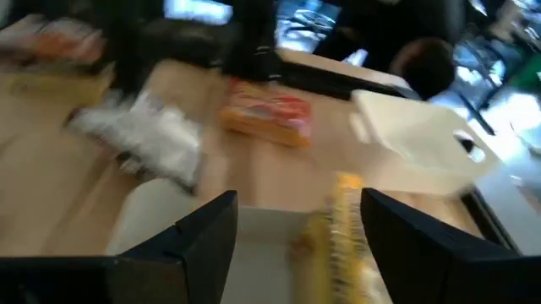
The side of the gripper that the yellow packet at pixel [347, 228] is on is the right.
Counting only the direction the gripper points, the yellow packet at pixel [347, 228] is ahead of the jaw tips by 2.7 in.
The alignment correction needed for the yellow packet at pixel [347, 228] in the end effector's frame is 1.6 in right and 2.5 in down.
